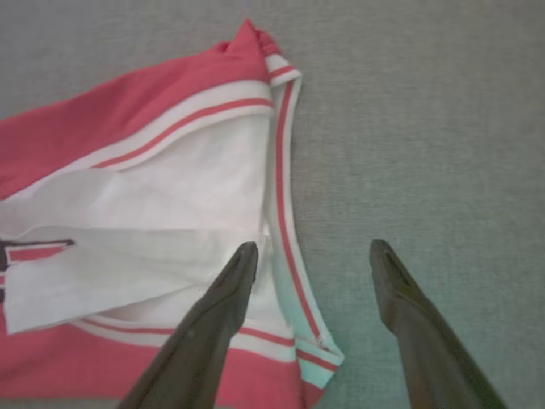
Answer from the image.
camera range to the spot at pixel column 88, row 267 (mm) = 152
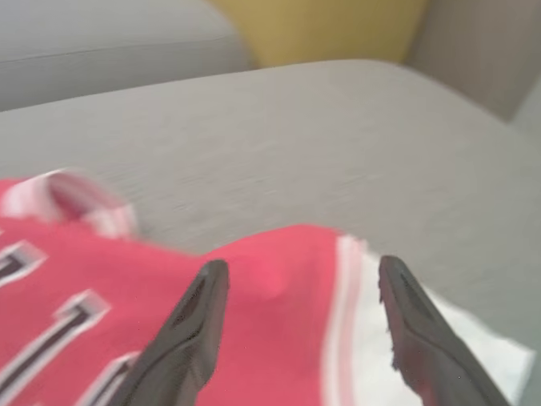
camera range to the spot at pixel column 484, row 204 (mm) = 365
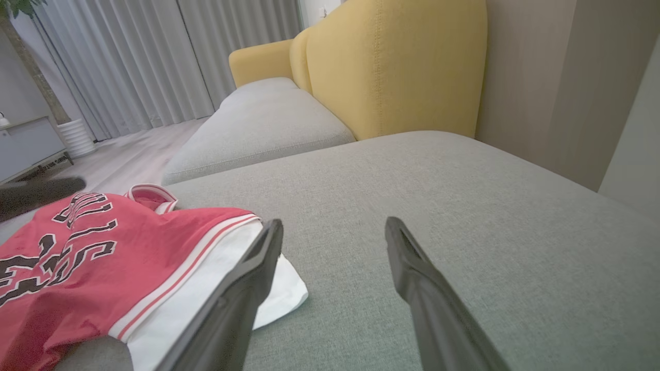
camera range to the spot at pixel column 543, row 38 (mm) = 488
